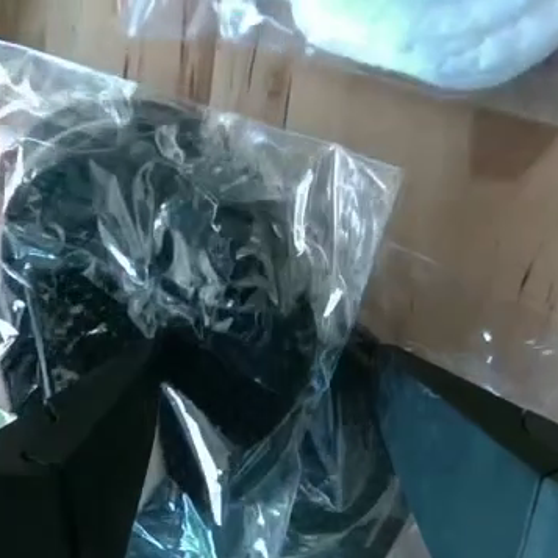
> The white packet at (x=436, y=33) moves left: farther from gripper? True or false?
false
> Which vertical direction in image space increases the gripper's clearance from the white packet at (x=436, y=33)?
down
